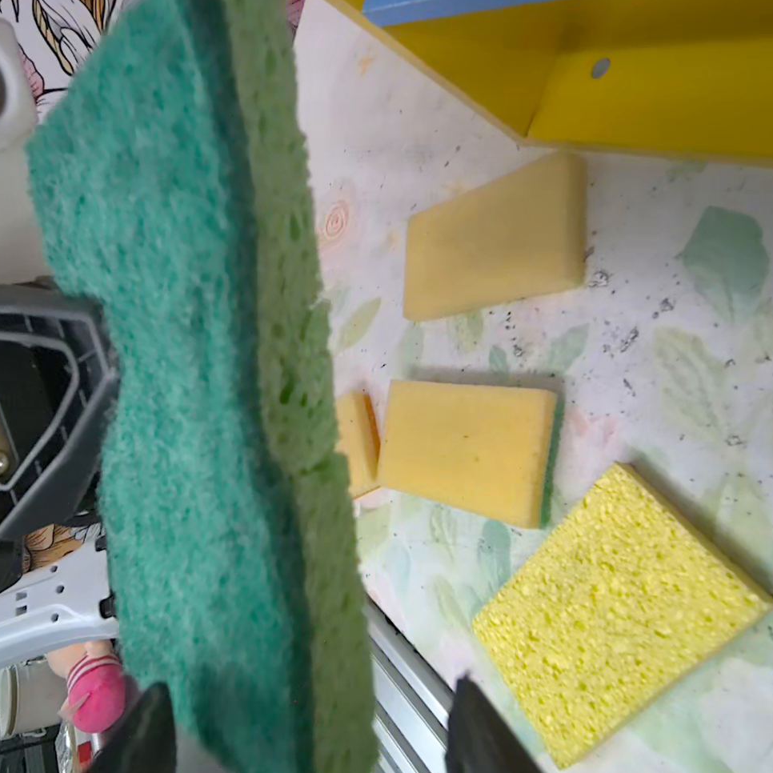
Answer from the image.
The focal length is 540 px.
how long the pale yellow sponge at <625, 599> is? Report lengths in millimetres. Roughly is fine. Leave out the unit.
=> 120
